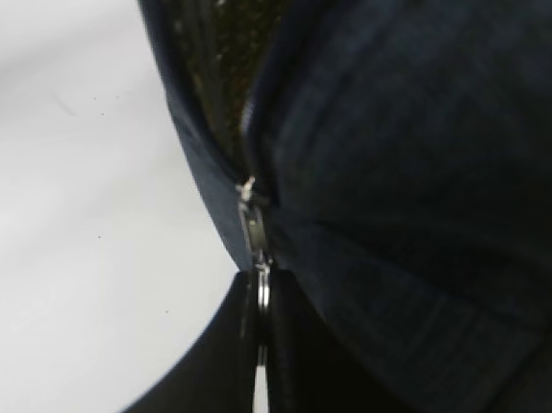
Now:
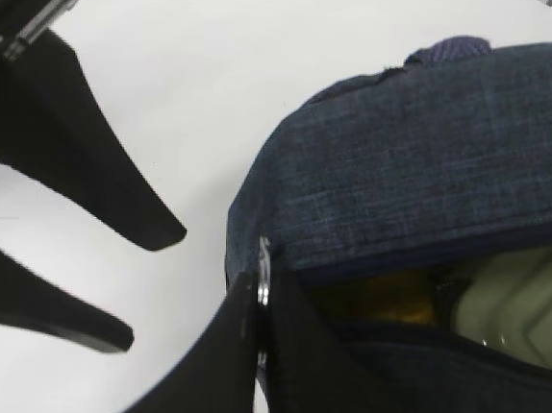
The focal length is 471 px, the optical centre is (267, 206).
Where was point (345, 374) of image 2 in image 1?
on the gripper
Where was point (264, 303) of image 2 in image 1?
on the gripper
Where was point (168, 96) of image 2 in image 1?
[113, 43]
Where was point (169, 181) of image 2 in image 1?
[115, 119]
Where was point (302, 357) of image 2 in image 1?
on the gripper
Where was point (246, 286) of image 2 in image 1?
on the gripper
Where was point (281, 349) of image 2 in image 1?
on the gripper
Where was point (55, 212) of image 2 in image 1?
out of view
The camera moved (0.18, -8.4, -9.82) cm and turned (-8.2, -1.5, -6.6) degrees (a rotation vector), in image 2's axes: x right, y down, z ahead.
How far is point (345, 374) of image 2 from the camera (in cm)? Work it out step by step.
In image 1: it moves with the camera, so can't triangulate
Depth by eye ≈ 7.5 cm
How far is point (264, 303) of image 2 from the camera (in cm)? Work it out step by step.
In image 1: it moves with the camera, so can't triangulate
Depth by eye ≈ 10.4 cm
